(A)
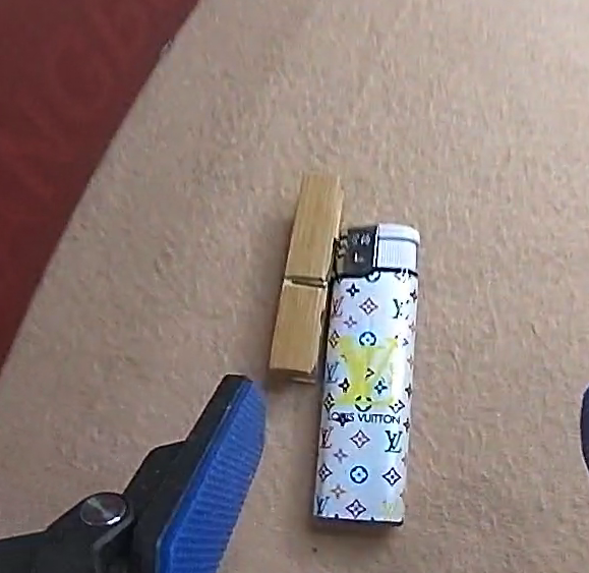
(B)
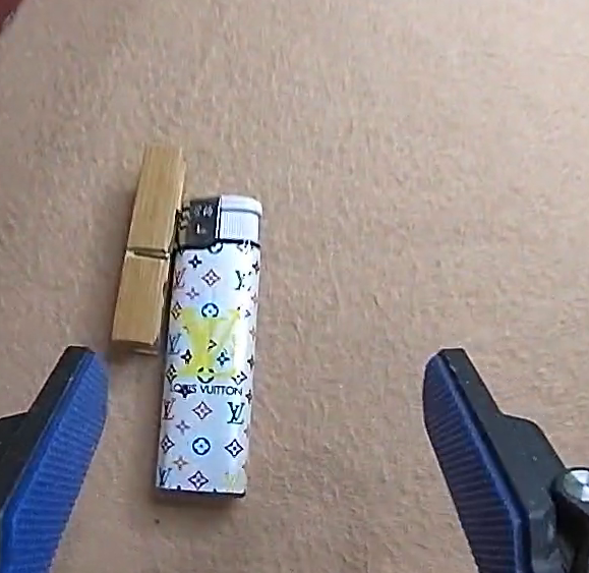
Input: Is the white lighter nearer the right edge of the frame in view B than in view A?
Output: no
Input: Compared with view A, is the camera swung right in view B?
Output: yes
